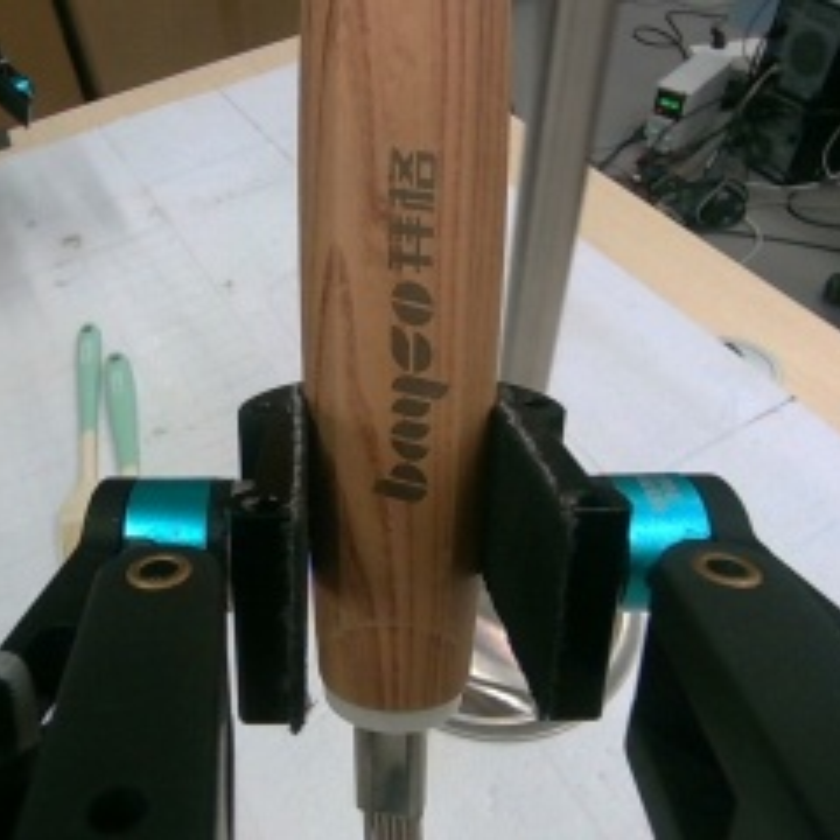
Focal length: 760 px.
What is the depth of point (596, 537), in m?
0.072
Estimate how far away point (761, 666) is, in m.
0.056
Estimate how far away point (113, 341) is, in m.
0.547
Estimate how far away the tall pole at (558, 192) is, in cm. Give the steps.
Real span: about 1.6 cm
Endpoints: (523, 187), (581, 196)
Span in the image = sqrt((581 - 523)^2 + (196 - 187)^2) = 59 px
Depth = focal length * real span / span in the image = 760 * 1.6 / 59 = 20.6 cm
